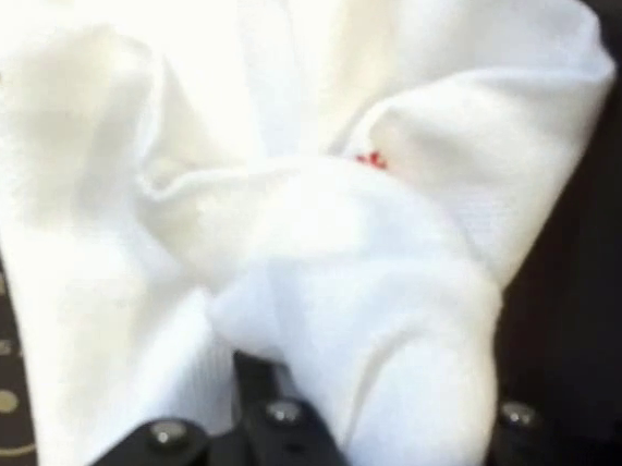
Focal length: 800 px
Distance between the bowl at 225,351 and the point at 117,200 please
no bowl in this image
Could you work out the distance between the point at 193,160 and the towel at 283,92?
0.021 m
